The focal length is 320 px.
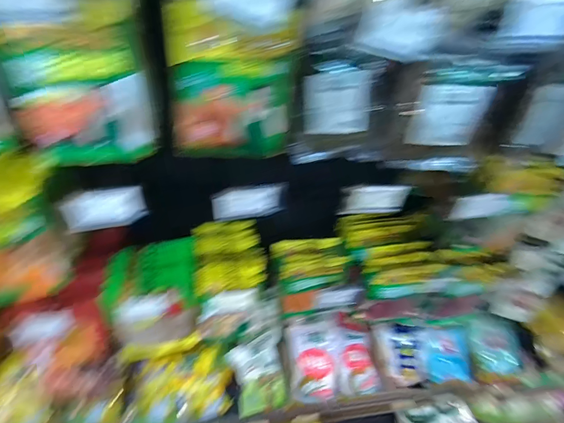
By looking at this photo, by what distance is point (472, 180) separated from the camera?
0.64 m

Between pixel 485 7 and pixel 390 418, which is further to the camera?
pixel 390 418

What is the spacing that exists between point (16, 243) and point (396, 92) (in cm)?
61.3

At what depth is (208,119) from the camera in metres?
0.45

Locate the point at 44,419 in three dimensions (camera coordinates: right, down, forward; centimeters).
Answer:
(-64.4, 56.3, 83.3)

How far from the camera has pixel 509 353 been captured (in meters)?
1.07

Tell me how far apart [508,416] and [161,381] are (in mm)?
1381

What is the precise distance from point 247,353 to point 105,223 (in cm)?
66.9

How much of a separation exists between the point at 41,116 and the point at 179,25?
197 millimetres

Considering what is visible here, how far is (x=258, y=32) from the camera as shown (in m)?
0.31

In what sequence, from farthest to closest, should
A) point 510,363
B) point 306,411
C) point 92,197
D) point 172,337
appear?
point 510,363, point 306,411, point 172,337, point 92,197

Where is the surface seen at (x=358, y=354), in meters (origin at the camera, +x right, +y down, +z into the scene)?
(0.234, 0.445, 1.006)

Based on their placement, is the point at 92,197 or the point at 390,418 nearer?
the point at 92,197

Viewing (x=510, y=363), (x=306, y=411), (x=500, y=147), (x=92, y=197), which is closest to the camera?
(x=92, y=197)

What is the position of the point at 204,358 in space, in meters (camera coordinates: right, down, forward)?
(-0.215, 0.403, 0.862)

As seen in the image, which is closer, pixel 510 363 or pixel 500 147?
pixel 500 147

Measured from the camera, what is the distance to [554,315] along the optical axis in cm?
107.6

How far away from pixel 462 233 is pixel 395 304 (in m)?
0.34

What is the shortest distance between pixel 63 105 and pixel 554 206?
2.933 feet

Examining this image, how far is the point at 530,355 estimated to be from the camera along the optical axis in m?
1.07

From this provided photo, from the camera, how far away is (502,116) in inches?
21.27

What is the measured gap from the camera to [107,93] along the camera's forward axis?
36.5 centimetres

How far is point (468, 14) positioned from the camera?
0.40m
